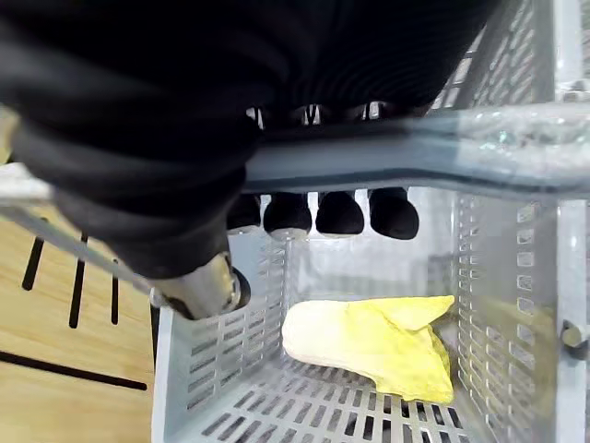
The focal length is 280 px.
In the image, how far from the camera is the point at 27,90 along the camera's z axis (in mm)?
37

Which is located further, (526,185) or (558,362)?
(558,362)

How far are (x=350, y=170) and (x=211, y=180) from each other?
3.3 cm

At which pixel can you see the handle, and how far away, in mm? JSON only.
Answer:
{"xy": [443, 158], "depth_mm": 61}

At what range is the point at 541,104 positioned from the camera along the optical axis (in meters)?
0.057

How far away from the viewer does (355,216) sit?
113 millimetres

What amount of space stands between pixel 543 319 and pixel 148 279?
0.168 m

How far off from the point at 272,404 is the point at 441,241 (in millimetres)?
247

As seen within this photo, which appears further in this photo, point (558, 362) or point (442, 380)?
point (442, 380)

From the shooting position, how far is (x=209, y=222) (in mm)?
60

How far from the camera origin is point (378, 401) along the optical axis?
0.264 meters

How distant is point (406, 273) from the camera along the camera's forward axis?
1.076 feet

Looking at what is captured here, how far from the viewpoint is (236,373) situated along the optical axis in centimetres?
27.9

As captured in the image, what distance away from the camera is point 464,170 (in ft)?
0.198

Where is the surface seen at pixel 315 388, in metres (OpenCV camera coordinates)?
(0.029, 0.159, 0.285)

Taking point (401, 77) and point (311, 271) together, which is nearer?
point (401, 77)

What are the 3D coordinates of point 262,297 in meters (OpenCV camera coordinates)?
(-0.029, 0.076, 0.324)

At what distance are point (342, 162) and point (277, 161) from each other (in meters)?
0.016
